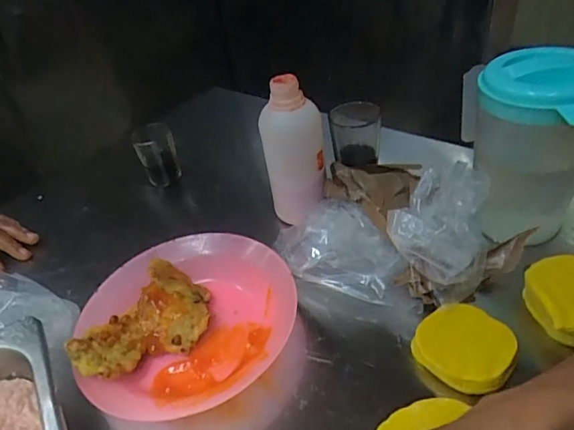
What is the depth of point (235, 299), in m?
0.435
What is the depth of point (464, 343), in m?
0.384
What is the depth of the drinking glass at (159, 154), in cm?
68.2
